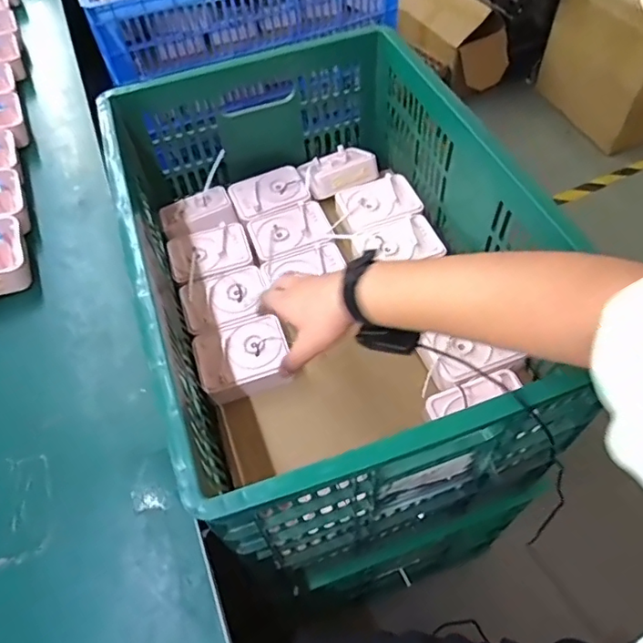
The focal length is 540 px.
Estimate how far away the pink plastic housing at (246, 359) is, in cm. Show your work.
Edges: (198, 373), (288, 345)
True size ~ 12.9 cm
Size in the image = sqrt((288 - 198)**2 + (373 - 345)**2) = 94 px
Distance = focal length * true size / size in the image = 540 * 12.9 / 94 = 74.1 cm
